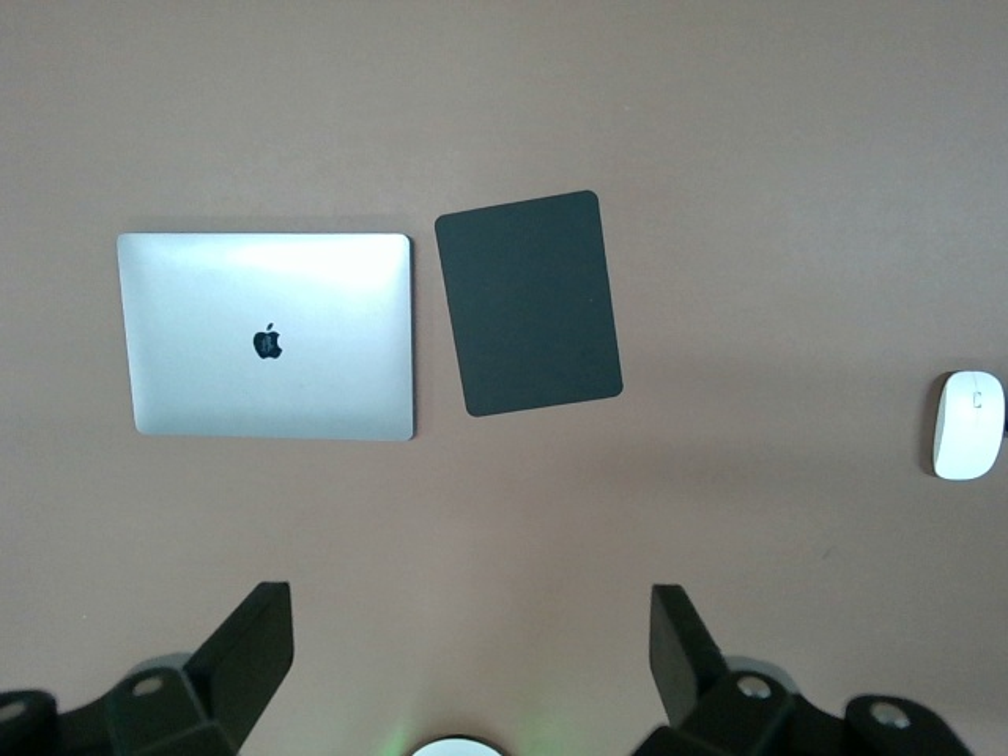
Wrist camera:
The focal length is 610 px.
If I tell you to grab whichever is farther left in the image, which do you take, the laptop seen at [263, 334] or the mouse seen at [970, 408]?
the laptop
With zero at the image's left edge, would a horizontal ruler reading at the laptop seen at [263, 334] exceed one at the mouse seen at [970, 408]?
no
